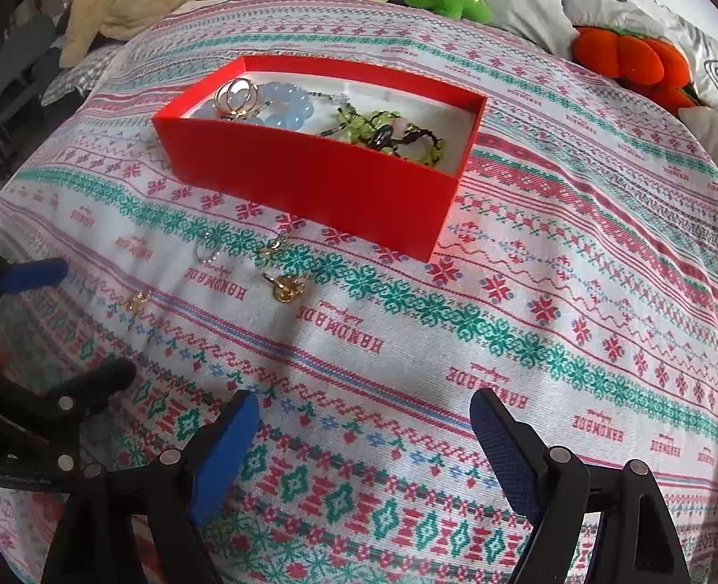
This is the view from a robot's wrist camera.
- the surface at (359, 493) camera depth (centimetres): 9.7
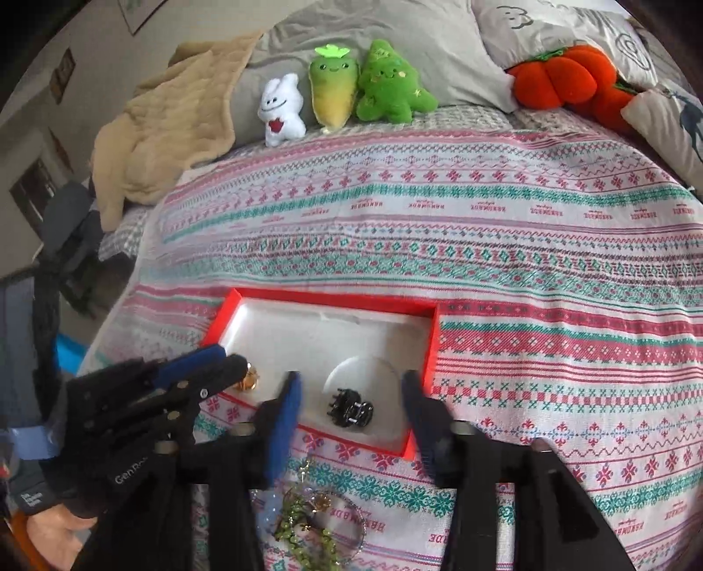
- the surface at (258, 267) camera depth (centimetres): 30.1
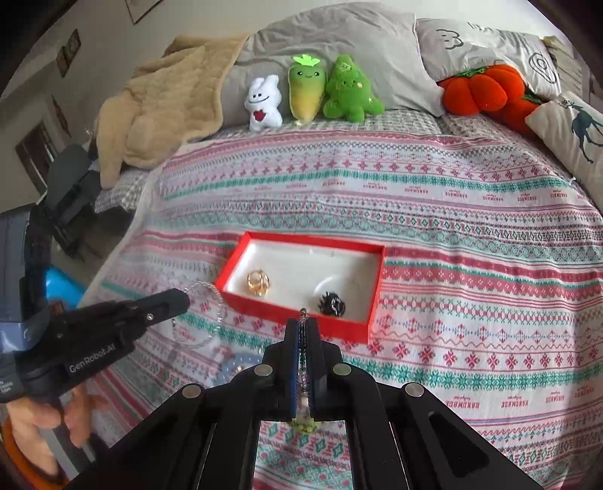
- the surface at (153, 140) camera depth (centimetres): 71.2
